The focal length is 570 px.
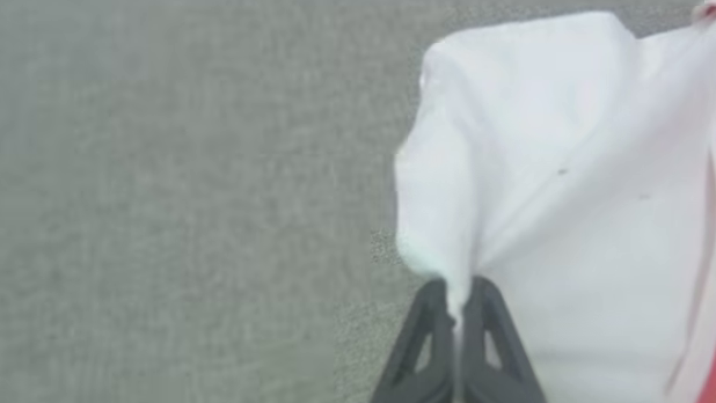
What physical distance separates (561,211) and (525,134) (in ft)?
0.073

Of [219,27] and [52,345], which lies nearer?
[52,345]

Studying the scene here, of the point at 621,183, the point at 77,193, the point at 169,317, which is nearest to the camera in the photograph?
the point at 621,183

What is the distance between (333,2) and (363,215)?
0.092 metres

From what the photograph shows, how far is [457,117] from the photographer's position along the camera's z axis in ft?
0.454

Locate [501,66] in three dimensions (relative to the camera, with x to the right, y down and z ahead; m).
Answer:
(0.038, -0.036, 0.150)

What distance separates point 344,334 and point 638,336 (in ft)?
0.246

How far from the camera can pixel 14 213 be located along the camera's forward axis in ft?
0.643

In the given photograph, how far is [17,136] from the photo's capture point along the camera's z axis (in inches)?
8.43

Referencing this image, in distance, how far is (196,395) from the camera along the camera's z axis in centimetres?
15.2

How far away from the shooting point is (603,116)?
139 millimetres

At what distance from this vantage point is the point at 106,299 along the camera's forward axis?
172 mm

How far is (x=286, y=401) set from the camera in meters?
0.146

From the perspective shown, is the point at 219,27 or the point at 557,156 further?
the point at 219,27

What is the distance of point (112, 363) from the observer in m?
0.162

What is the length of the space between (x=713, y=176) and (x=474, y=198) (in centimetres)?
6.9

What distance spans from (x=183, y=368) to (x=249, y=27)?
124 millimetres

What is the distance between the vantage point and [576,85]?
14.5cm

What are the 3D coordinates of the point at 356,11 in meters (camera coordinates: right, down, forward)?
(0.000, -0.068, 0.214)

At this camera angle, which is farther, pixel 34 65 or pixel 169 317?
pixel 34 65

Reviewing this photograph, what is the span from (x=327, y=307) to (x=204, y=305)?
0.034m

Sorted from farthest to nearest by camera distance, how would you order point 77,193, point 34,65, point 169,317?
point 34,65 > point 77,193 > point 169,317

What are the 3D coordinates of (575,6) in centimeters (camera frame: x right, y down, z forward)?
(7.5, -6.9, 19.5)
